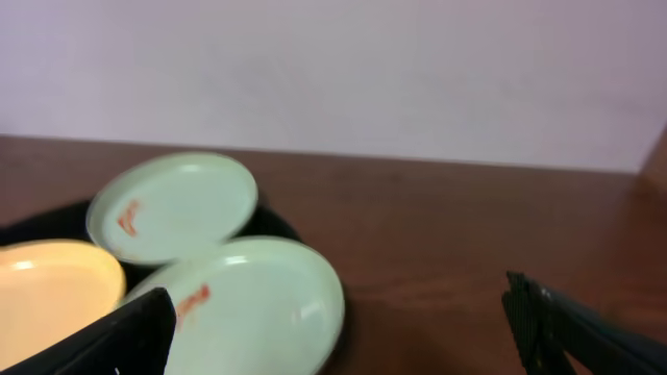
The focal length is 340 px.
The arm's lateral step to align the jaws with the black tray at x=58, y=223 is 32cm to the left.
Counting only the direction the gripper points, the yellow plate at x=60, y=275 is ahead of the jaw tips by 19cm.
To be level with the black tray, the gripper must still advance 26cm.
To line the gripper up with the yellow plate, it needs to move 26cm to the left.
